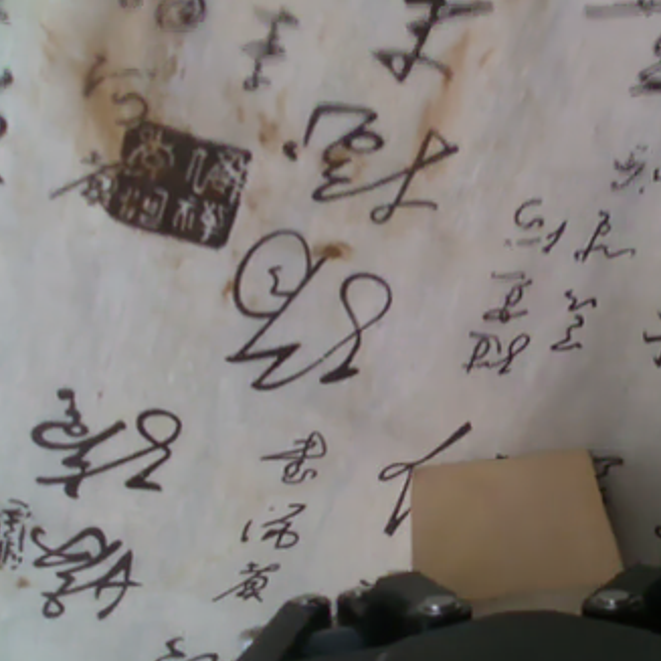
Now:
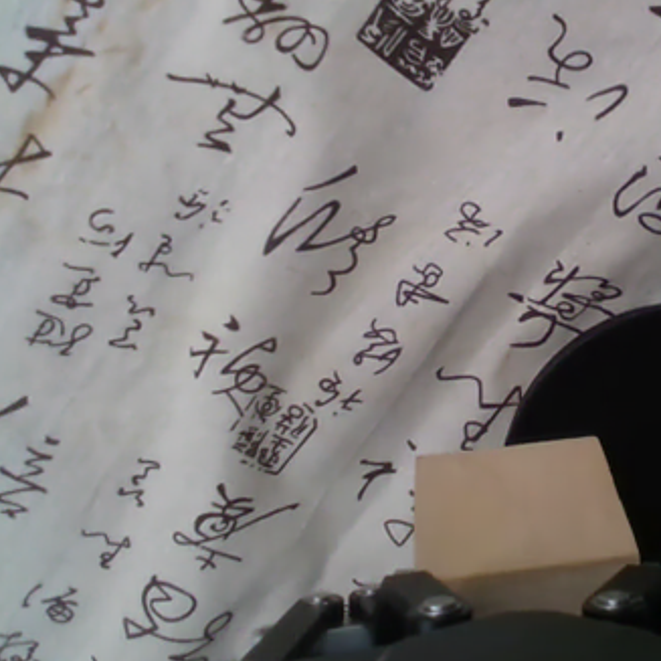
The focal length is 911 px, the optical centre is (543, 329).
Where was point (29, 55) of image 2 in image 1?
[412, 28]
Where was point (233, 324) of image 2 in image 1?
out of view
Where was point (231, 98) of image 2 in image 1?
out of view
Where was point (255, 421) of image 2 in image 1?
out of view
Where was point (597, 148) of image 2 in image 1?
out of view
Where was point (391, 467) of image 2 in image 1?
out of view
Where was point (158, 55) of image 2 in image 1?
out of view
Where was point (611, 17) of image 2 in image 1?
out of view
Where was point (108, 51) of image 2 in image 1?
out of view
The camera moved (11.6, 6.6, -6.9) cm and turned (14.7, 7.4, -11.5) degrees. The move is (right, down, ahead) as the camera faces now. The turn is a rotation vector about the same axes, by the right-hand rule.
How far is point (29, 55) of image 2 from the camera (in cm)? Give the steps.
In image 1: (412, 28)
Lens distortion: small
With the camera's turn undone = (412, 28) rotated by (-14.7, -7.4, 11.5) degrees = (338, 236)
Disparity in x = 338 − 29 = 309 px
Pixels from centre = 338 − 543 = -205 px
Depth = (focal length × move right − pixels from centre × move ahead) ÷ disparity = (911 × 11.6 − (-205) × (-6.9)) ÷ 309 = (10567.6 − 1414.5) ÷ 309 = 9153.1 ÷ 309 = 29.6 cm
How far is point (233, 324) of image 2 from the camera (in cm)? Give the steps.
In image 1: out of view, so can't triangulate
Estimated depth ≈ 32.9 cm
